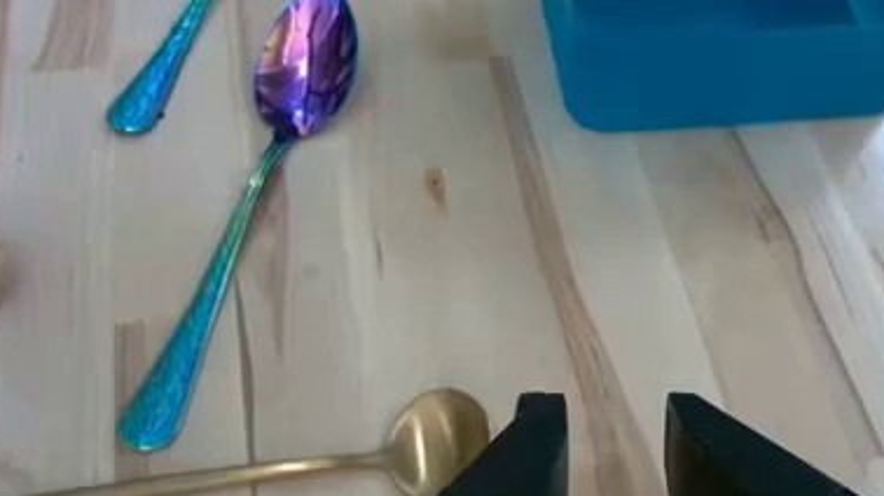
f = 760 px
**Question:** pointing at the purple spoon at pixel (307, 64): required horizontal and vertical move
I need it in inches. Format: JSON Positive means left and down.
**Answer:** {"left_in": 4.5, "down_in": -1.5}

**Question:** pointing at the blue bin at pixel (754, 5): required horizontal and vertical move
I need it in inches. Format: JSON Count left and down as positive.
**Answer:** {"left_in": -3.6, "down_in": -2.4}

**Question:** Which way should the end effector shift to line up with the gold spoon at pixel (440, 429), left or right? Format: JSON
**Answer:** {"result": "left"}

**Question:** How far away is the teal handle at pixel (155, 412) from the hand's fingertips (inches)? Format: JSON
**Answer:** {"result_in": 8.6}

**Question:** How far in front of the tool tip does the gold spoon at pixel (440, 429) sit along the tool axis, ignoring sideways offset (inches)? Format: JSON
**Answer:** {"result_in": 5.6}

